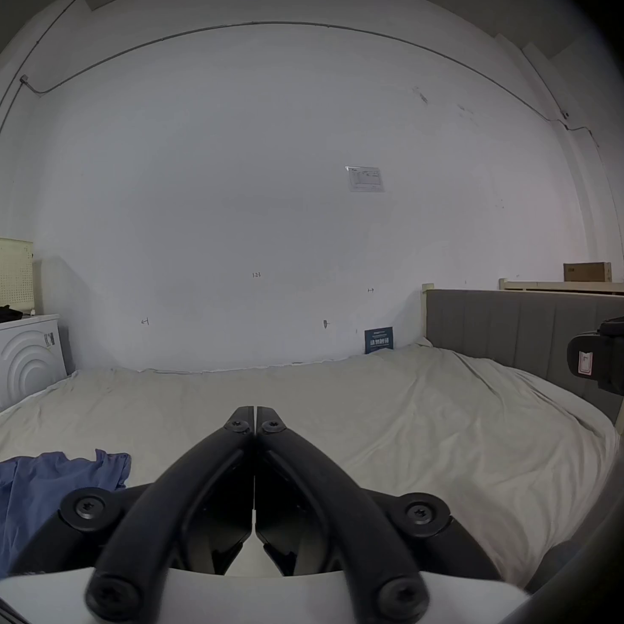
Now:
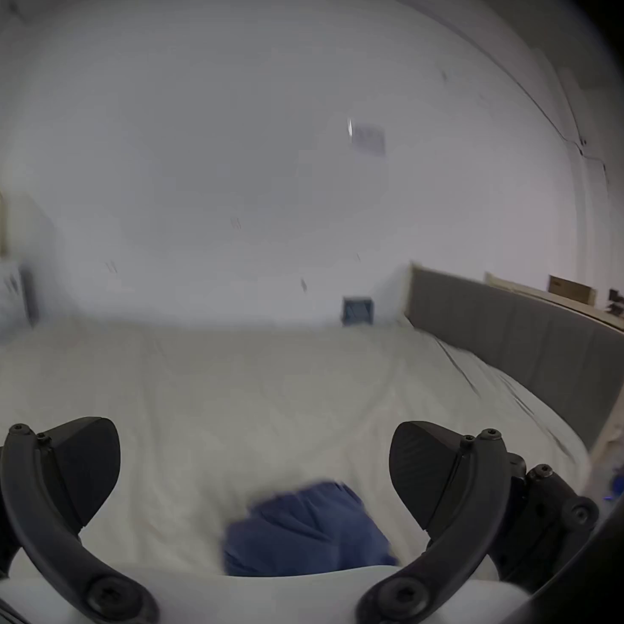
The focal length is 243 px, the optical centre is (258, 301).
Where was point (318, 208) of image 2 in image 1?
[328, 248]
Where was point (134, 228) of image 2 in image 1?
[163, 282]
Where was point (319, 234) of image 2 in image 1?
[332, 273]
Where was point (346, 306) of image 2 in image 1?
[368, 337]
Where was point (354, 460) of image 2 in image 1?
[379, 465]
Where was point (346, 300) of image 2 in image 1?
[367, 332]
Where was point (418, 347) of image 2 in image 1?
[438, 363]
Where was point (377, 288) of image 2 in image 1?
[395, 315]
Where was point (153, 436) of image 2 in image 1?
hidden
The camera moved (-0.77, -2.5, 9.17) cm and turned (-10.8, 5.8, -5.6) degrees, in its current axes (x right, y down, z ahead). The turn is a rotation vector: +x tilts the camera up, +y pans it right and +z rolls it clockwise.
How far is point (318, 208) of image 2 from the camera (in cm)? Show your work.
Same point in image 1: (328, 248)
Lens distortion: too large to triangulate
Depth ≈ 109.4 cm
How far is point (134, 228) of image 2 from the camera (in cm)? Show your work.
Same point in image 1: (163, 282)
Lens distortion: too large to triangulate
Depth ≈ 105.3 cm
